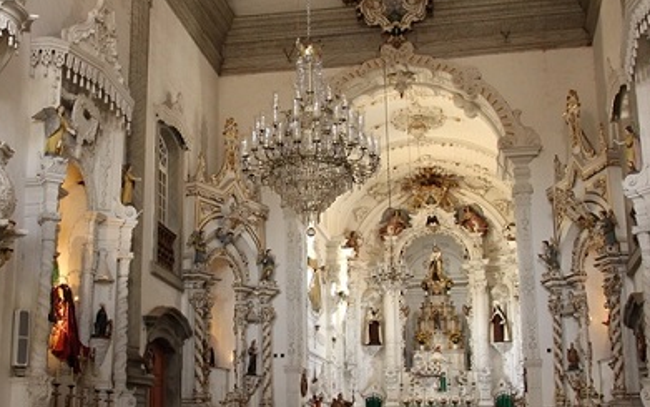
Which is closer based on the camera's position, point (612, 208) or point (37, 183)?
point (37, 183)

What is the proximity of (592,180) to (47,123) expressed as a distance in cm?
895

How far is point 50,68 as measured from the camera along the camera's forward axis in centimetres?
1092

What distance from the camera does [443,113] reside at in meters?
23.4

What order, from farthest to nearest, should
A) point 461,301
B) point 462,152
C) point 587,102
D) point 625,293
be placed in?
point 461,301, point 462,152, point 587,102, point 625,293

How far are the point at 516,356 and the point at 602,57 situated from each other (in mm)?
14791

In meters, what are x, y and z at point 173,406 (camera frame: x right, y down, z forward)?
(-2.47, 3.31, 16.00)

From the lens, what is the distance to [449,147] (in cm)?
2640

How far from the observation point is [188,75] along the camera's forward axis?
1727 cm

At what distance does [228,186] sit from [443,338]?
14393 millimetres

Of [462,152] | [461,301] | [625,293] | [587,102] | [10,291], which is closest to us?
[10,291]

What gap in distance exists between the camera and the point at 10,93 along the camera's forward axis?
10.4m

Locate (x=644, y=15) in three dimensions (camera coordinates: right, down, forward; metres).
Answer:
(2.95, -1.75, 9.38)

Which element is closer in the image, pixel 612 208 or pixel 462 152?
pixel 612 208

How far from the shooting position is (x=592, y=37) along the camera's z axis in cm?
1787

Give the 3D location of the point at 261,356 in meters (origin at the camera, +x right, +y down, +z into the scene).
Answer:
(-1.13, 2.73, 17.60)

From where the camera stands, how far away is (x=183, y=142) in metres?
16.7

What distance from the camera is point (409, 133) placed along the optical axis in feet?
81.0

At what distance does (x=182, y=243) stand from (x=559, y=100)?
7241mm

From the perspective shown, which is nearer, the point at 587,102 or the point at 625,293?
the point at 625,293

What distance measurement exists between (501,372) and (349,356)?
4609 millimetres

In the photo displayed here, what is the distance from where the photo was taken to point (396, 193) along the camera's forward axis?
29.4m

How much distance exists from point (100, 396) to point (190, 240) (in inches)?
213
